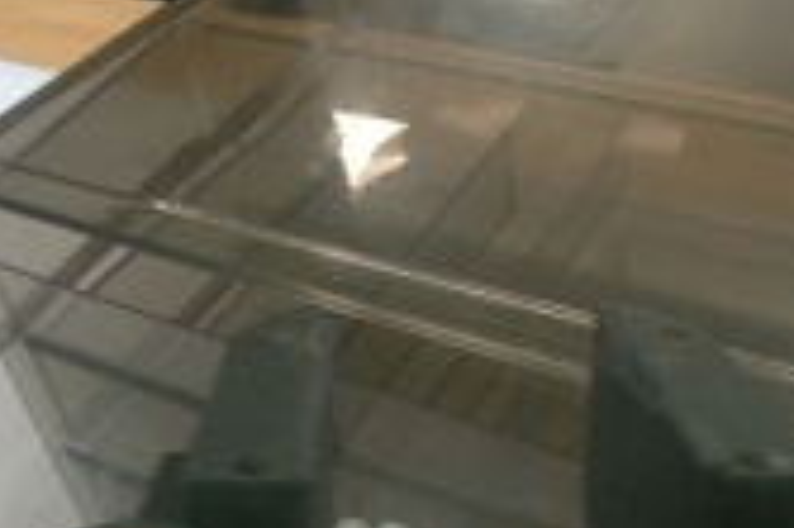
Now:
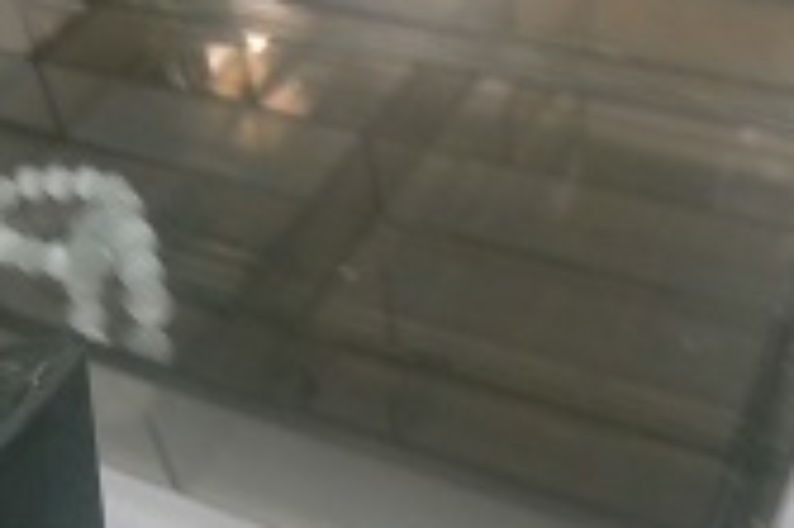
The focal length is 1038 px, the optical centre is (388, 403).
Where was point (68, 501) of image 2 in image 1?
on the gripper
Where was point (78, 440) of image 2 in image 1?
on the gripper
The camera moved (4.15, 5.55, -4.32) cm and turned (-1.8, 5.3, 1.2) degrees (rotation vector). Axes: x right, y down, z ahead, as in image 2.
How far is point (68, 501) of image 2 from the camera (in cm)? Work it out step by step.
In image 1: it moves with the camera, so can't triangulate
Depth ≈ 9.1 cm
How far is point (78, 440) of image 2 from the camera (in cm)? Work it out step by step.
In image 1: it moves with the camera, so can't triangulate
Depth ≈ 9.4 cm
